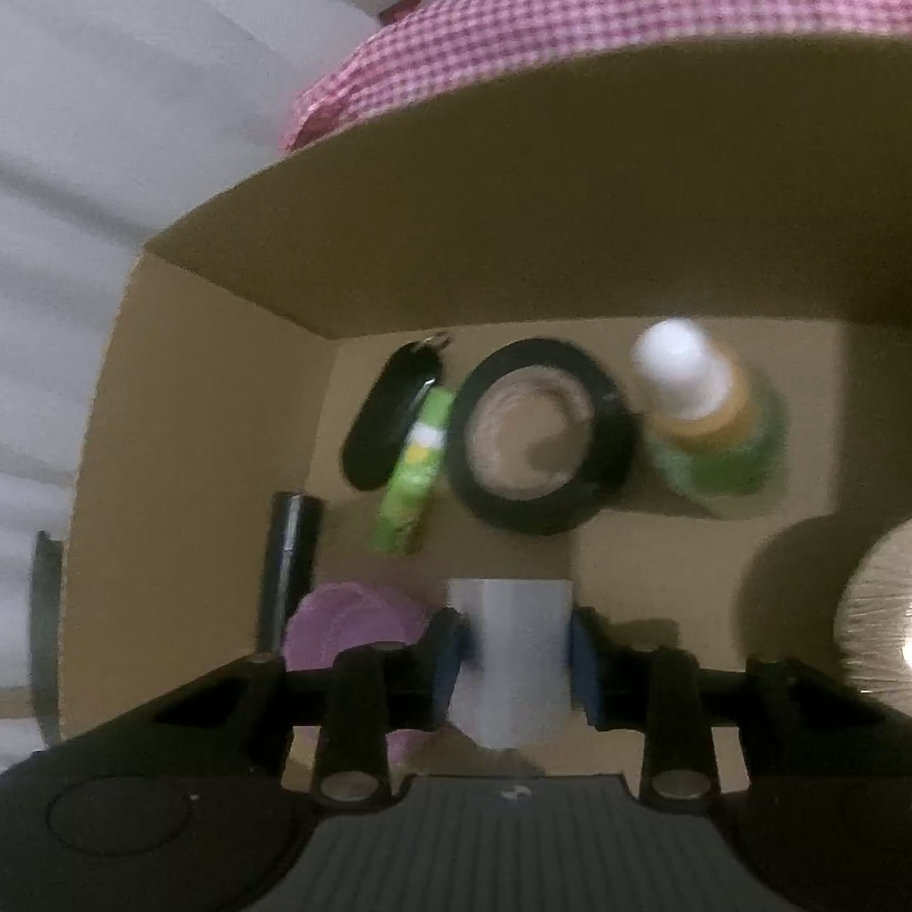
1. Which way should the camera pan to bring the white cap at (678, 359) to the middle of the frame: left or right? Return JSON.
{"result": "right"}
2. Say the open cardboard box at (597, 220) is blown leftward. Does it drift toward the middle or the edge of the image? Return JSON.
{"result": "the middle"}
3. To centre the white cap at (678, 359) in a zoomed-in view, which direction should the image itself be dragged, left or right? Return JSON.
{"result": "left"}
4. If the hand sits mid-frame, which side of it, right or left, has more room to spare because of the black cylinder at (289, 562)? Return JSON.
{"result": "right"}
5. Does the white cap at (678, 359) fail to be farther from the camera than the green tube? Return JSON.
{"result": "yes"}
